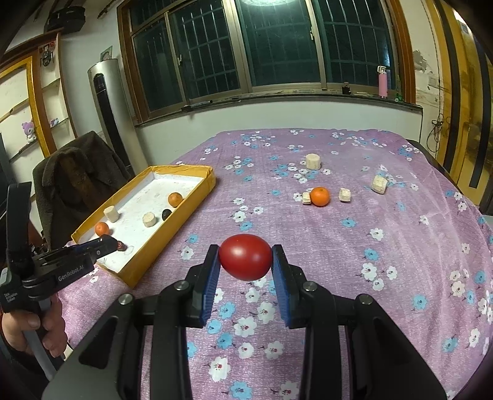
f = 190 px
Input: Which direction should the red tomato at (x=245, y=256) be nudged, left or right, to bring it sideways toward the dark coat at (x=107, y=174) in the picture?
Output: left
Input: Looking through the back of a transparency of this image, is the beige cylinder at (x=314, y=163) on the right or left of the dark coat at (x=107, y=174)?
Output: left
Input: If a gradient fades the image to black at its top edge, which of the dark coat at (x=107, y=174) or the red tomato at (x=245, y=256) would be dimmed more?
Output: the dark coat
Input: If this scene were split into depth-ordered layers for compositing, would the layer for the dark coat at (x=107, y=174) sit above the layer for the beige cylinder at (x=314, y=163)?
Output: no
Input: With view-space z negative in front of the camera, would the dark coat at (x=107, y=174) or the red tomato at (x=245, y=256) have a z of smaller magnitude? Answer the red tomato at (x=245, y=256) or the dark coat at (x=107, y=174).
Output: the red tomato
